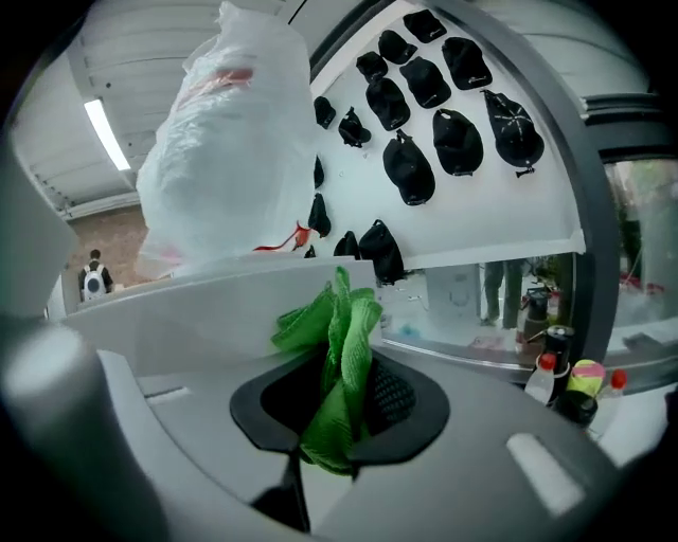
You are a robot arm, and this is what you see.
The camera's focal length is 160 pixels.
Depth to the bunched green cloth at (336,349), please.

Maybe 9.3 centimeters.

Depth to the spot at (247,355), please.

Maybe 9.2 centimeters.

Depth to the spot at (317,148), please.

Maybe 91.6 centimeters.

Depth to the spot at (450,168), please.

Maybe 37.7 centimeters.

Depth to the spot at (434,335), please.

Maybe 59.1 centimeters.

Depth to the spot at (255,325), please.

Maybe 9.4 centimeters.

